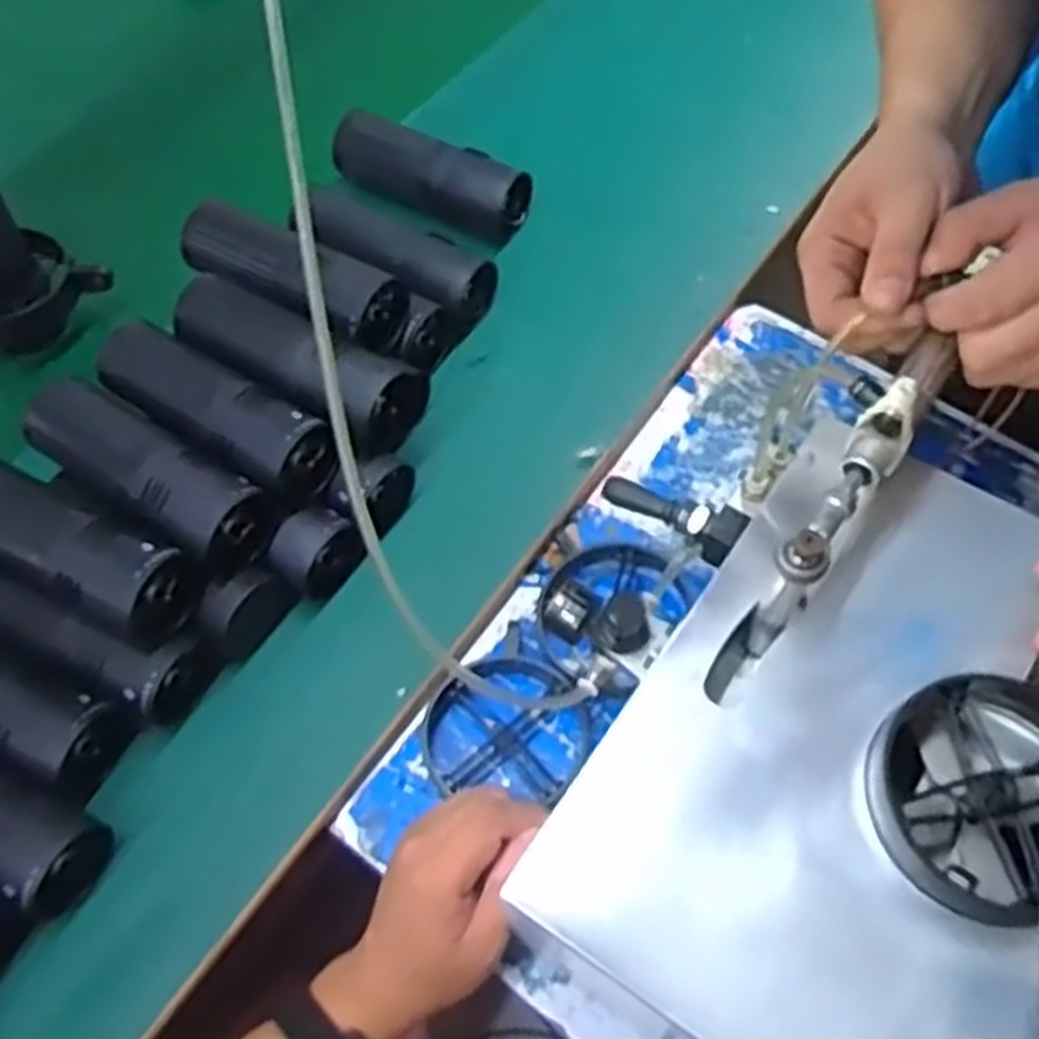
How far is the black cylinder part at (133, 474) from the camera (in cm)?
57.2
